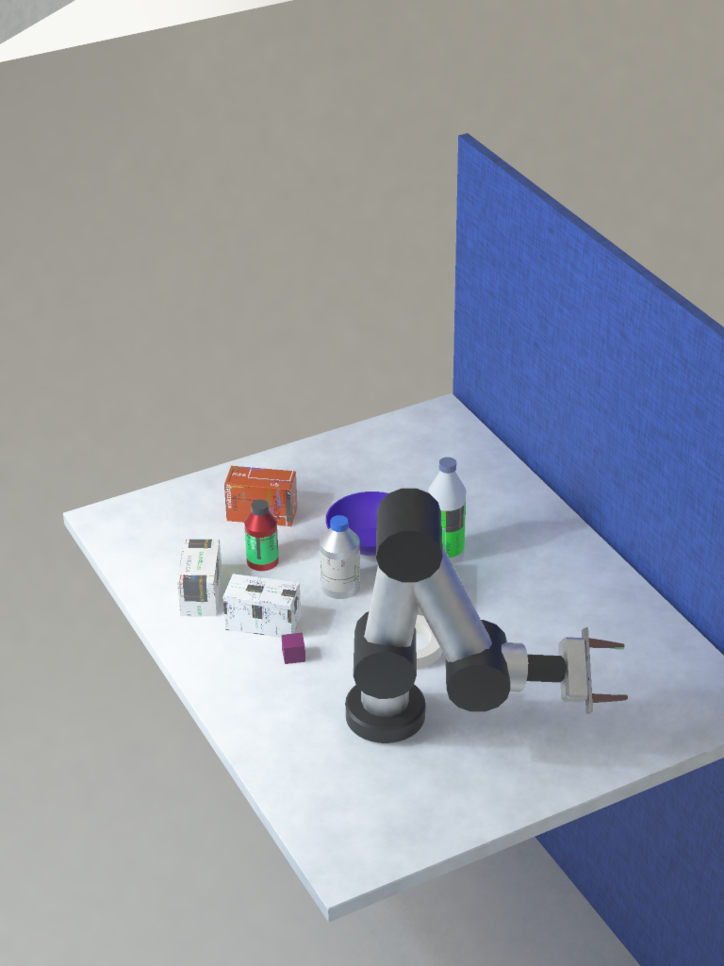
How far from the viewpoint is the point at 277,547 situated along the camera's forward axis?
3306mm

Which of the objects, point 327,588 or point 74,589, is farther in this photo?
point 74,589

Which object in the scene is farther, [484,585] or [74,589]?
[74,589]

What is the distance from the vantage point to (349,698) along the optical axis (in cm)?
299.1

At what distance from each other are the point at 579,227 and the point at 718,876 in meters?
1.187

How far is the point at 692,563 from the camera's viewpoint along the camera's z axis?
10.302 feet

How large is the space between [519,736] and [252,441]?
7.911ft

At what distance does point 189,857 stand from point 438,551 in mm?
1530

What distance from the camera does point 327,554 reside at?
3195 millimetres

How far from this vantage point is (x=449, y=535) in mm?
3279

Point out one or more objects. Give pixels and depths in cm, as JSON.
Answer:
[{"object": "box", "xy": [200, 577], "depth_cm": 317.4}]

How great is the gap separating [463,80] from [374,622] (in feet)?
15.359

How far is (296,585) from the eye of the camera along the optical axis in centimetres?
316.0

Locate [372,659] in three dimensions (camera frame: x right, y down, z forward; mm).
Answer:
(17, 270, 2864)

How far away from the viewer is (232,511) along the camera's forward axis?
3411 mm

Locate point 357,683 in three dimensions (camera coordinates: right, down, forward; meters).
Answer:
(-0.007, 0.309, 2.893)

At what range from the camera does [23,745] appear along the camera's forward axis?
429.1cm

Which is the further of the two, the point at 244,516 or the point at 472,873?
the point at 472,873
